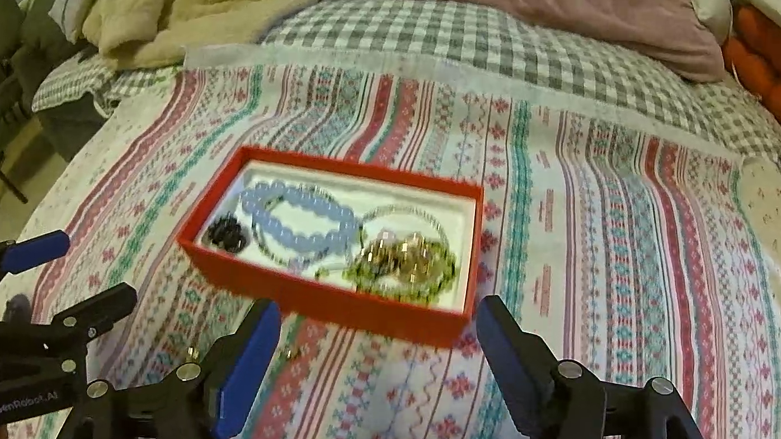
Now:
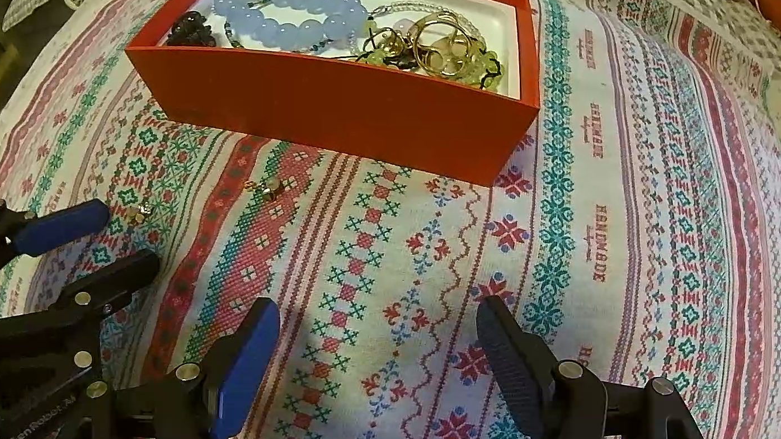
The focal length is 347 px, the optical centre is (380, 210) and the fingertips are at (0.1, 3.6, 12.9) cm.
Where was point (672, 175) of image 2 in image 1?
[615, 316]
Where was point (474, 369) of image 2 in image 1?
out of view
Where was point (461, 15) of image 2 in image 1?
[431, 215]
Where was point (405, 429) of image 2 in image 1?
out of view
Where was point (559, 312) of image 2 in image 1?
[497, 438]
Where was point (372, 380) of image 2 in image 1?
out of view
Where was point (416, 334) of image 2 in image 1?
out of view
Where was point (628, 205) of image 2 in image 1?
[565, 353]
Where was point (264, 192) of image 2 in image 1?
[287, 355]
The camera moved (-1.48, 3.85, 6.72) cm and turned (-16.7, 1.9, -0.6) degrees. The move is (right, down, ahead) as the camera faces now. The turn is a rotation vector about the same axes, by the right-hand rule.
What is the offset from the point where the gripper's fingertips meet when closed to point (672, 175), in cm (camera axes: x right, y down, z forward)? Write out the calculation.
Match in image 1: (615, 316)
Lens distortion: too large to triangulate
Depth by eye ≈ 15.6 cm
Right of the camera ≈ 18.1 cm
Down from the camera ≈ -2.2 cm
From the fingertips = (right, down, depth) − fingertips = (18.1, -2.2, 15.6) − (0.1, 3.6, 12.9) = (18.0, -5.8, 2.7) cm
Between the fingers? no
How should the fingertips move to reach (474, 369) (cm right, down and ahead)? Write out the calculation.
Match in image 1: out of view, so can't triangulate
Depth by eye ≈ 12.4 cm
Right of the camera ≈ 3.7 cm
Down from the camera ≈ 6.3 cm
From the fingertips = (right, down, depth) − fingertips = (3.7, 6.3, 12.4) − (0.1, 3.6, 12.9) = (3.6, 2.7, -0.5) cm
Between the fingers? no
